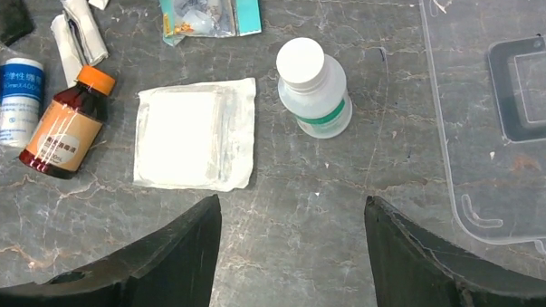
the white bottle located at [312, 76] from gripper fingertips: 10 centimeters
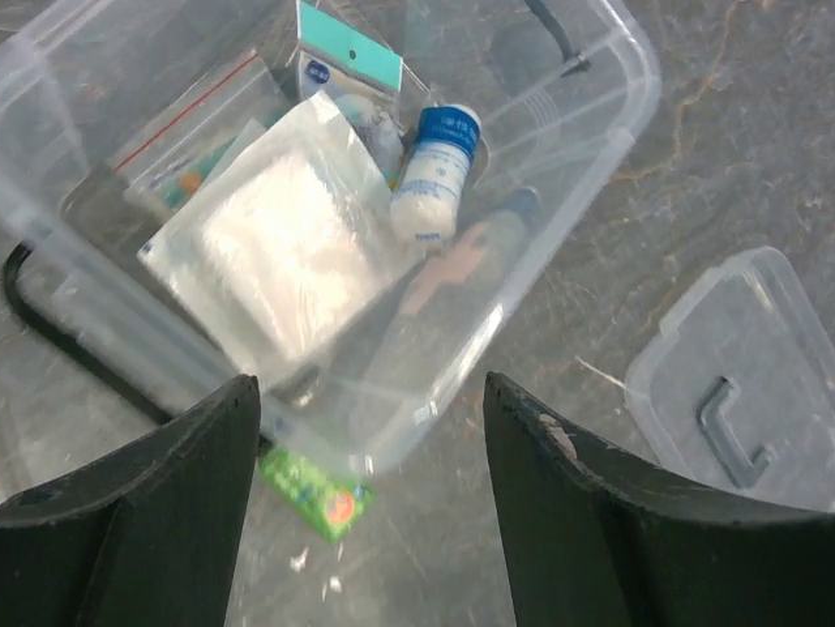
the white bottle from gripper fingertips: 14 centimeters
